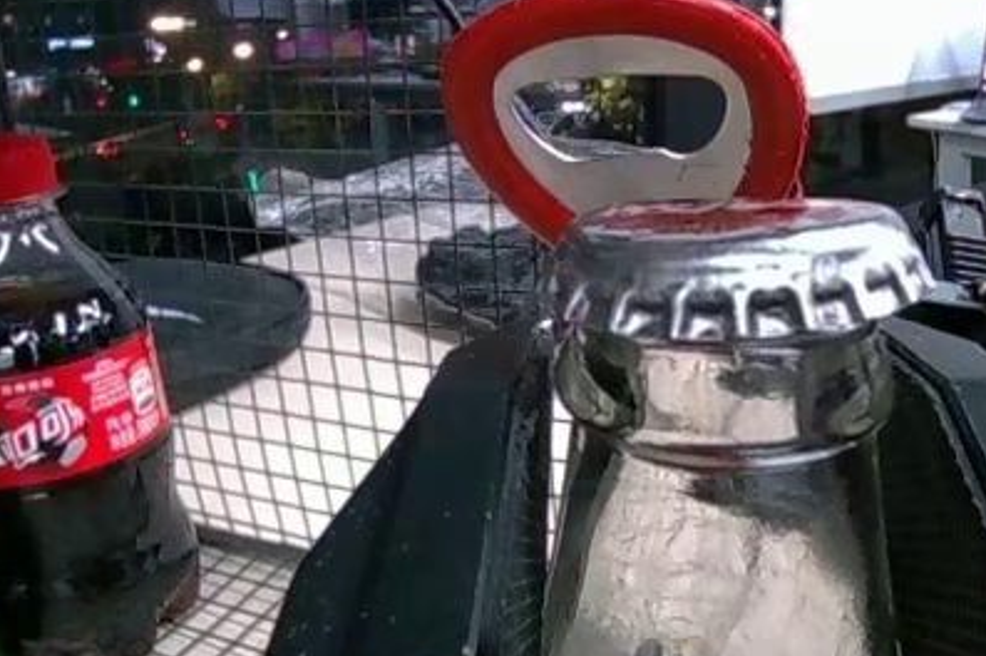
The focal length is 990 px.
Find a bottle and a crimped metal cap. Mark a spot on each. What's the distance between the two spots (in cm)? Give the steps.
Bottle: at (36, 341), depth ≈ 25.9 cm
Crimped metal cap: at (815, 267), depth ≈ 7.2 cm
Offset in the image plane ≈ 16.9 cm
Depth offset = 25.9 - 7.2 = 18.7 cm
Distance = √(offset in the image plane² + depth offset²) = √(16.9² + 18.7²) = 25.2 cm
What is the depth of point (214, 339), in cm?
48.0
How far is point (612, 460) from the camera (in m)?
0.076
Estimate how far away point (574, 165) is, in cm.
12.4
